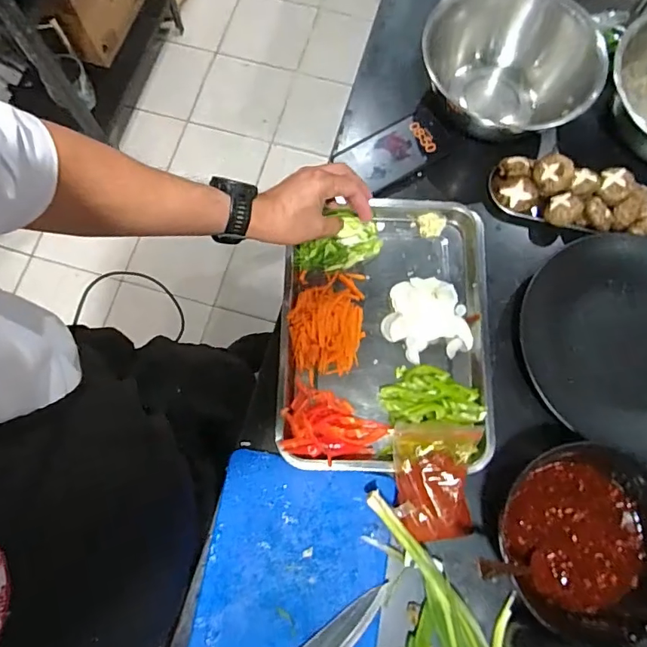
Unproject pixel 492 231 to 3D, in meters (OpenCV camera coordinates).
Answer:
(0.235, -0.127, 0.653)

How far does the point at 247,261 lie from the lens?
4.853ft

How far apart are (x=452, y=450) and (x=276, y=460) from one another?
20.1cm

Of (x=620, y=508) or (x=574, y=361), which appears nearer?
(x=620, y=508)

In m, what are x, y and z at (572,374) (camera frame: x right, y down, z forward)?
(0.305, 0.062, 0.576)

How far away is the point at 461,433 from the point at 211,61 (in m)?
1.619

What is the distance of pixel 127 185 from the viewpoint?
390mm

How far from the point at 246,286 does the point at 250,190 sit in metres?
1.000

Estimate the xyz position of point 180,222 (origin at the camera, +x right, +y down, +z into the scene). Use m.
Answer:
(-0.133, -0.094, 0.438)

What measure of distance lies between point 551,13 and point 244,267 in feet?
3.434

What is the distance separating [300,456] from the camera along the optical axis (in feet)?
1.794

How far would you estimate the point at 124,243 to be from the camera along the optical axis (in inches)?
56.84

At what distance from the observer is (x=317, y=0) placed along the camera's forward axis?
1.704 m

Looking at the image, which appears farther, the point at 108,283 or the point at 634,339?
the point at 108,283

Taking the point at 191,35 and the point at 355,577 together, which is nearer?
the point at 355,577

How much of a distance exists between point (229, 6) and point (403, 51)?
1340 mm

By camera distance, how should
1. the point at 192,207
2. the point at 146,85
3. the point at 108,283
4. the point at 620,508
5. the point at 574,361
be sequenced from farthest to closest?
1. the point at 146,85
2. the point at 108,283
3. the point at 574,361
4. the point at 620,508
5. the point at 192,207

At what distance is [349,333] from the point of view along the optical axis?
570mm

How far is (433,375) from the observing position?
0.570m

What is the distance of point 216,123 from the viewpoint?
161.0 centimetres

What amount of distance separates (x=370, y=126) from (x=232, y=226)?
312 mm

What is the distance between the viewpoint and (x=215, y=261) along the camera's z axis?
1.476m

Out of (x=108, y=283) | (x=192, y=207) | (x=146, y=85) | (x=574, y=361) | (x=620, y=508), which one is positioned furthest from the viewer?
(x=146, y=85)
